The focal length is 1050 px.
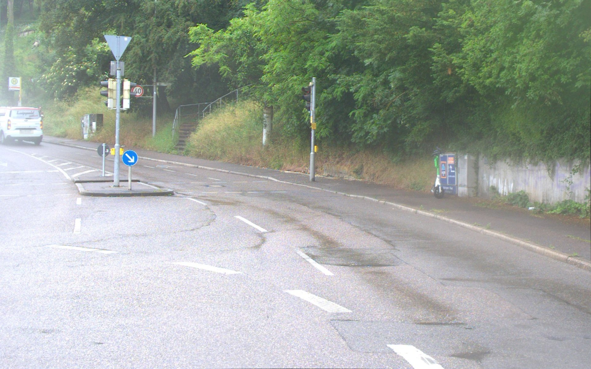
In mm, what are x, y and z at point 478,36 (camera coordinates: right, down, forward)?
(3891, -3018, 22172)

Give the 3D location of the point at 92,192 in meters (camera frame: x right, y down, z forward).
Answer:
(-5.34, 0.32, 27.95)

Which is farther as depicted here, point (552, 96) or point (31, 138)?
point (31, 138)

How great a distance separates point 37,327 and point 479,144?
63.5 feet

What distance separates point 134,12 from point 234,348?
154ft

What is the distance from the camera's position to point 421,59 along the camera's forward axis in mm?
25527

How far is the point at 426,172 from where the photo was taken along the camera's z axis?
30527 millimetres

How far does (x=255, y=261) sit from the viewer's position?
14379 mm

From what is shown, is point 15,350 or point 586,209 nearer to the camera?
point 15,350

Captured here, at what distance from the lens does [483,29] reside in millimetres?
22175

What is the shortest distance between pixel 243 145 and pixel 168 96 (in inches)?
557

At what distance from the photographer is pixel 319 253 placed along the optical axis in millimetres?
15600

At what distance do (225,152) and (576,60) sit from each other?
26724 mm

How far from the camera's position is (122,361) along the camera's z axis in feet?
25.9

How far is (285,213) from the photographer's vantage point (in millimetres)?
22876

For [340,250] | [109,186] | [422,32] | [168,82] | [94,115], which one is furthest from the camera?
[94,115]

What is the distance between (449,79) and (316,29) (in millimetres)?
12727

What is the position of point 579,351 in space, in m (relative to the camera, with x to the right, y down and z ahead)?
(2.31, 1.38, 8.53)

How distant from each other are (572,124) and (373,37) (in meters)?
7.64

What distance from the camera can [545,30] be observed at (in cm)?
1966

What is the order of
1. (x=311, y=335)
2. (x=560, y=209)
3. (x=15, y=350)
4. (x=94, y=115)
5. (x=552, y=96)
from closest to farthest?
1. (x=15, y=350)
2. (x=311, y=335)
3. (x=552, y=96)
4. (x=560, y=209)
5. (x=94, y=115)

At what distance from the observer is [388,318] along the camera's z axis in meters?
9.98

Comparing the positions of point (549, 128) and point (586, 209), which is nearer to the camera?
point (586, 209)
